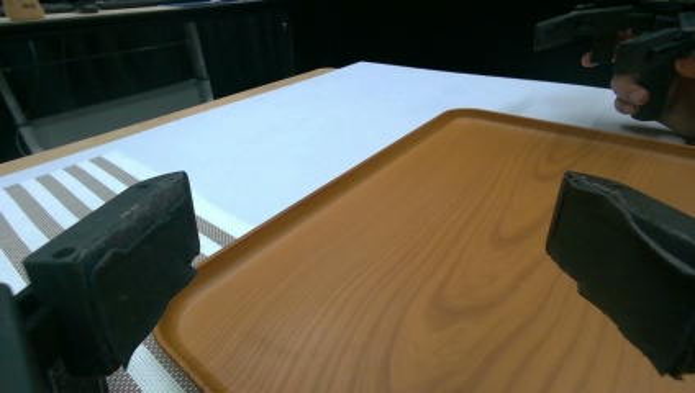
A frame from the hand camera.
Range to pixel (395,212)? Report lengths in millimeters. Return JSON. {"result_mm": 253}
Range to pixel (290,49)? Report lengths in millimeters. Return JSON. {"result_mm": 1510}
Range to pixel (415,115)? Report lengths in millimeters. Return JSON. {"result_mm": 440}
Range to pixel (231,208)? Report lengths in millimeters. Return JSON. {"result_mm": 270}
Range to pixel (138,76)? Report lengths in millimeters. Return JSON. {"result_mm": 1516}
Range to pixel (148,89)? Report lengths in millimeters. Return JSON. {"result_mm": 1561}
